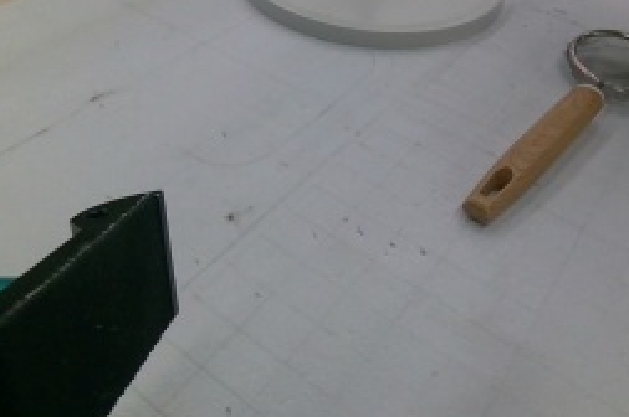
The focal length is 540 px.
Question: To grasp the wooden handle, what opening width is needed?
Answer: To fit around the wooden handle, the fingers should spread 2.1 centimeters.

